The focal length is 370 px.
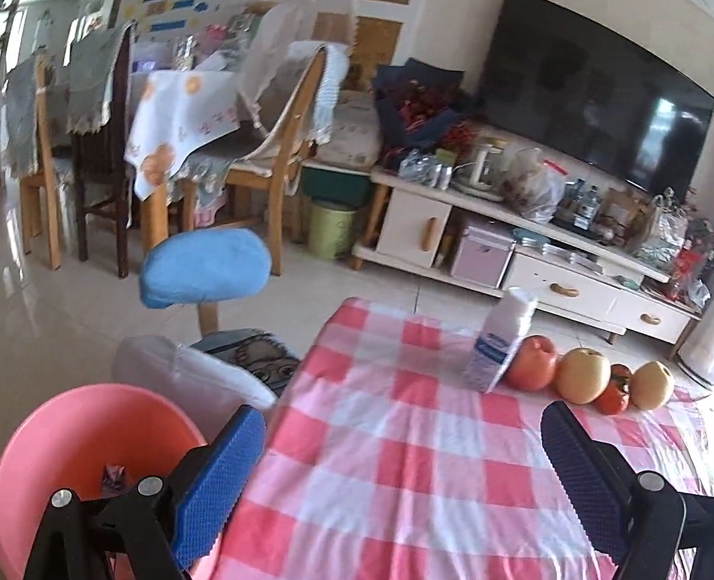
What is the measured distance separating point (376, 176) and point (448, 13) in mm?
862

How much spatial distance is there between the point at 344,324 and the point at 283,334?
716 millimetres

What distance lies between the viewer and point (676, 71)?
3.272 ft

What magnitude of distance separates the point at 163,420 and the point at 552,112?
1.718 meters

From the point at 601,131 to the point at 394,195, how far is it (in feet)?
3.378

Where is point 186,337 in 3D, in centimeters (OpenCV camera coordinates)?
(-54.5, 14.1, 106.5)

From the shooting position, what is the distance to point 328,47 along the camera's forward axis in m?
1.006

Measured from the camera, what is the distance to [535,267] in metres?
1.391

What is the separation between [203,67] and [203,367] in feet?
3.807

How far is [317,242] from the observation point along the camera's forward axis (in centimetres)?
163.6

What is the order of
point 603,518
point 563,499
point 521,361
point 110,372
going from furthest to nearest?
1. point 110,372
2. point 521,361
3. point 563,499
4. point 603,518

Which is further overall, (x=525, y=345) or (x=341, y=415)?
(x=525, y=345)

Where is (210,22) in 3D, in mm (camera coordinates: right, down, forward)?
(-847, -1437, 1461)

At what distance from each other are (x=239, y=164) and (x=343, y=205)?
49.9cm

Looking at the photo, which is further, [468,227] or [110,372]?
[468,227]

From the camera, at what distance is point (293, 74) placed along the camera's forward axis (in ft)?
3.993

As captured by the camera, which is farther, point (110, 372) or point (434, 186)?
point (434, 186)

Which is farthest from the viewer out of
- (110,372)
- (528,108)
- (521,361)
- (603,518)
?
(528,108)

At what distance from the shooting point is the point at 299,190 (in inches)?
62.92

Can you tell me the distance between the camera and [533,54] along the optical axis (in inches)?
47.71

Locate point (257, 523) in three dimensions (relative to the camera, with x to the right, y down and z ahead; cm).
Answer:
(-8.6, 18.5, 24.3)

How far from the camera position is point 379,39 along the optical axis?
1.371 meters

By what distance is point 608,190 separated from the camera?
141.0 centimetres
